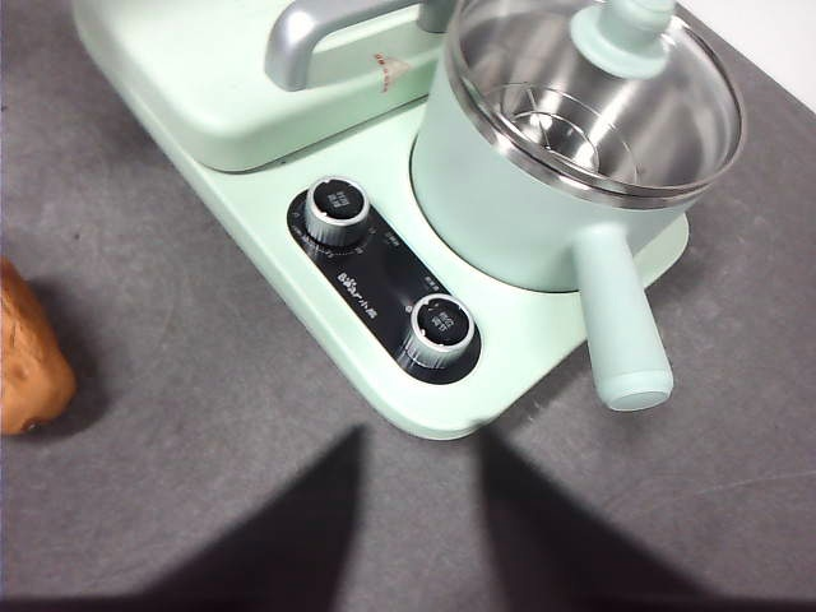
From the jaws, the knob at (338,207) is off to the left as seen in the photo.
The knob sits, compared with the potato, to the right in the photo.
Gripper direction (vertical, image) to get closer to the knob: up.
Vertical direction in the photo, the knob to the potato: down.
